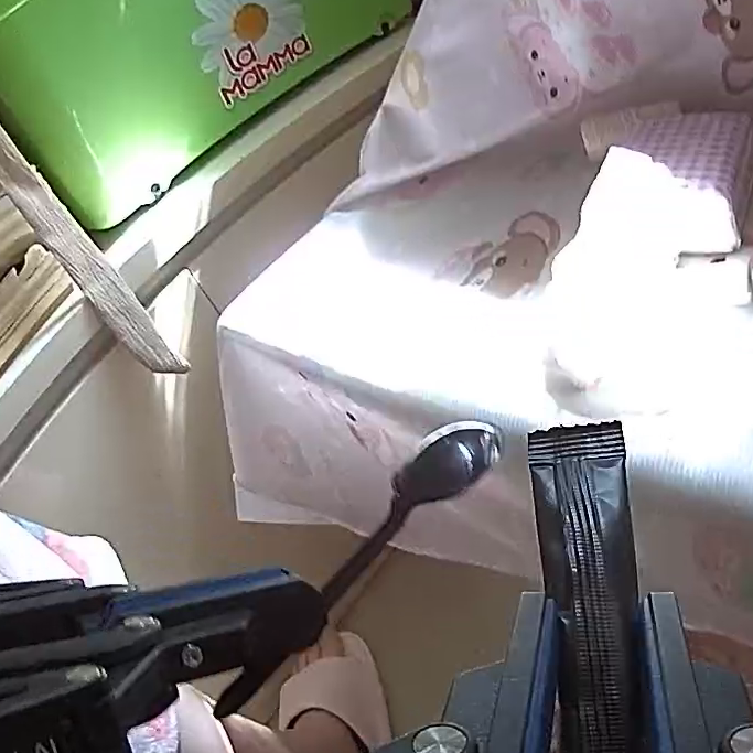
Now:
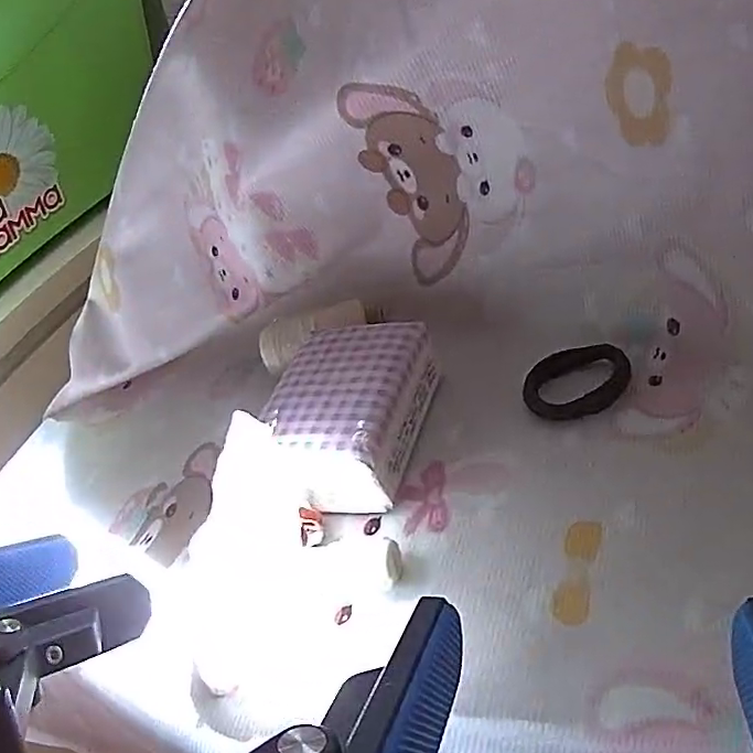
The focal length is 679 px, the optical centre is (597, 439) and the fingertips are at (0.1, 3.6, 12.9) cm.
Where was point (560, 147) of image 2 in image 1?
out of view
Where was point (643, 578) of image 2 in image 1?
out of view
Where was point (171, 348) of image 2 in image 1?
[482, 140]
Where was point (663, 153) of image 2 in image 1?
out of view
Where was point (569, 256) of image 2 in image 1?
out of view
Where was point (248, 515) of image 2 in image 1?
[616, 239]
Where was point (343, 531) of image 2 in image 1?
[691, 266]
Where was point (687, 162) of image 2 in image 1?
out of view
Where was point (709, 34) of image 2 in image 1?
out of view
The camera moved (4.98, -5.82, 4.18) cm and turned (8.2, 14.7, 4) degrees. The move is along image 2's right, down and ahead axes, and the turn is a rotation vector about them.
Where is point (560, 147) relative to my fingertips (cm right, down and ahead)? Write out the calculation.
Match in image 1: out of view, so can't triangulate
Depth ~ 22.8 cm
Right of the camera ~ -1.3 cm
Down from the camera ~ -10.5 cm
From the fingertips = (right, down, depth) - fingertips = (-1.3, -10.5, 22.8) - (0.1, 3.6, 12.9) = (-1.4, -14.1, 9.9) cm
Is that point where the fingertips would close? no
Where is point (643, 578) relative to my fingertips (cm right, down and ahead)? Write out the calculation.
Match in image 1: out of view, so can't triangulate
Depth ~ 18.8 cm
Right of the camera = (x - centre x) * depth / focal length = (643 - 597) * 18.8 / 679 = 1.3 cm
Down from the camera = (y - centre y) * depth / focal length = (578 - 439) * 18.8 / 679 = 3.8 cm
From the fingertips = (right, down, depth) - fingertips = (1.3, 3.8, 18.8) - (0.1, 3.6, 12.9) = (1.2, 0.2, 5.9) cm
Is that point where the fingertips would close? no
